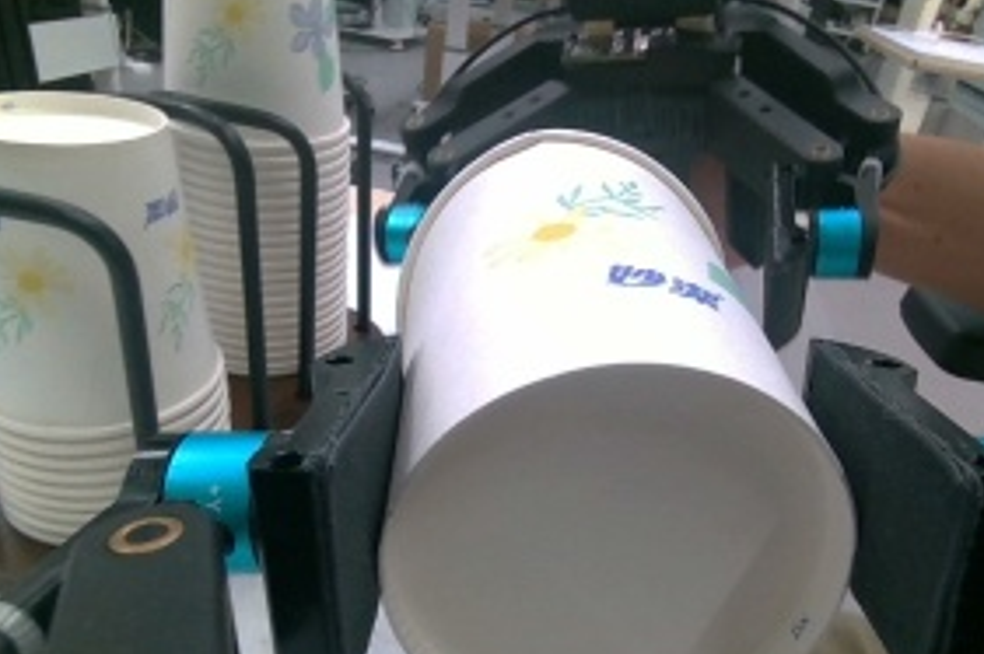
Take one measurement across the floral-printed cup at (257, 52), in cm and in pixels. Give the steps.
True size ≈ 5.9 cm
Edges: (166, 52), (337, 52)
Apparent size = 337 − 166 = 171 px
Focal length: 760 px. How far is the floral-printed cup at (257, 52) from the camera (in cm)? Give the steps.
Distance from the camera = focal length × true size / apparent size = 760 × 5.9 / 171 = 26.2 cm
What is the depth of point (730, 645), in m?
0.089
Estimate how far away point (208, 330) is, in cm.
24.2
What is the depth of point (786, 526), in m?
0.083
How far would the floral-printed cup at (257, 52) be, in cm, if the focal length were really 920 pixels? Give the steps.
Distance from the camera = focal length × true size / apparent size = 920 × 5.9 / 171 = 31.7 cm
